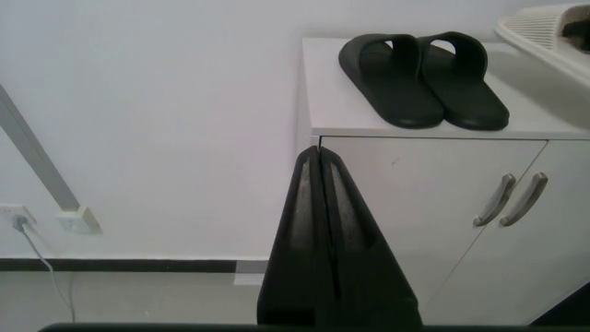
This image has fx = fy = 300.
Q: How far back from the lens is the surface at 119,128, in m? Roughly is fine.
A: Approximately 0.68m.
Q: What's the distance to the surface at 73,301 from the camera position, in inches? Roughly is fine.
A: About 38in.
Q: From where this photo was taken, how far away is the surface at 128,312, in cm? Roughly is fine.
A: It's 95cm away.
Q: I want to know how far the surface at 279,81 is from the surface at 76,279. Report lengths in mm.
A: I get 973mm.
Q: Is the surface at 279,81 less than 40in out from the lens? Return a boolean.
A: true
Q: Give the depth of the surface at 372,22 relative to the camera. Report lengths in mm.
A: Depth: 561mm.
